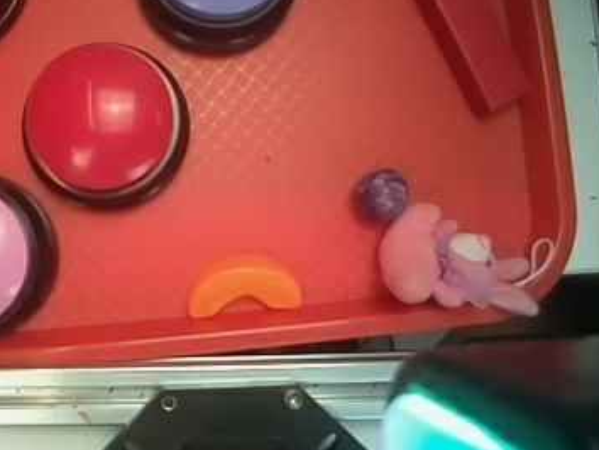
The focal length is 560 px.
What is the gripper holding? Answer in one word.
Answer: Nothing
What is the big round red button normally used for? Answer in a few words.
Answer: Being pressed, often as a buzzer
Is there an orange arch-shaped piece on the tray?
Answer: Yes, there is an orange arch-shaped piece near the edge of the tray.
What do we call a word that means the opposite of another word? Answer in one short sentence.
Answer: A word that means the opposite of another is called an antonym.
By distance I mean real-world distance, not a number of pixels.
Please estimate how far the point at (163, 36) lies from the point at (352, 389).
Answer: Around 21.2 centimetres
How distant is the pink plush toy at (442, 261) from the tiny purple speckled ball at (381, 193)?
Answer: Around 4.5 centimetres
